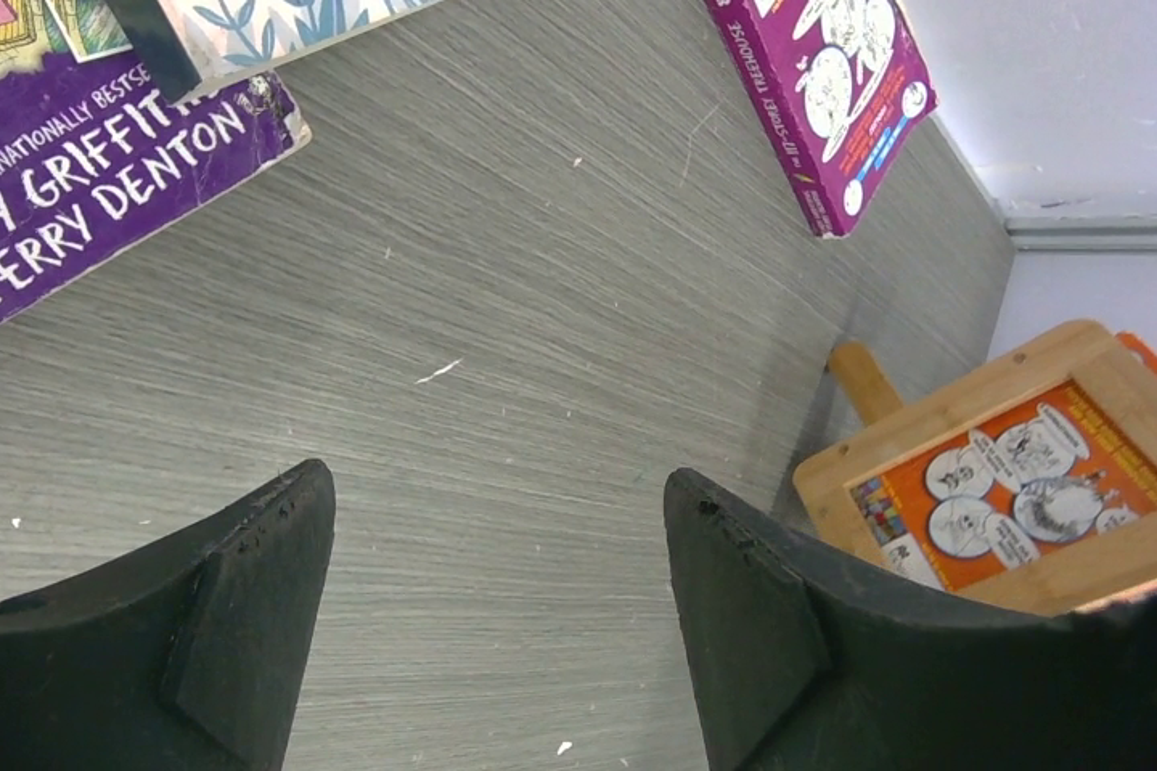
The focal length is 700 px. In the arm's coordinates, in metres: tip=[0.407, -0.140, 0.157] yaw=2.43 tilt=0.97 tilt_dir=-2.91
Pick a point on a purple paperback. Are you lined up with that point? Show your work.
Purple paperback: pixel (69, 164)
Where the gripper would land if lowered vertically: (255, 396)
Offset right in the picture ≈ -0.058 m
Offset up in the picture ≈ 0.073 m
Picture right, in the arm's axes = (cos(yaw), sin(yaw)) = (cos(2.43), sin(2.43)) = (-0.757, 0.653)
Picture up, in the arm's axes = (-sin(yaw), cos(yaw)) = (-0.653, -0.757)
Move = offset right * picture right + offset up * picture up = -0.058 * (-0.757, 0.653) + 0.073 * (-0.653, -0.757) = (-0.004, -0.093) m
Target = tip + move = (0.407, -0.140) + (-0.004, -0.093) = (0.403, -0.233) m
Length of the move = sqrt((-0.004)^2 + (-0.093)^2) = 0.093 m
Lined up (within 0.02 m)? 0.093 >= 0.02, so no
